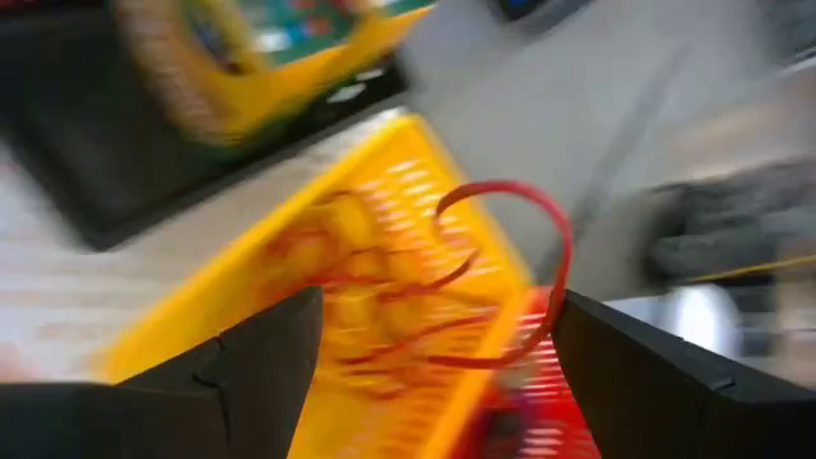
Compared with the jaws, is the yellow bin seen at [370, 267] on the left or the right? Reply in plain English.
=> Left, that's it.
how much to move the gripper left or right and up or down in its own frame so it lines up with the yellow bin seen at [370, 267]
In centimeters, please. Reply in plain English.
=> It's 2.9 cm left and 4.0 cm down in the gripper's frame.
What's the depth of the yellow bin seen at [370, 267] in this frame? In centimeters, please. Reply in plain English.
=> 22.3 cm or so.
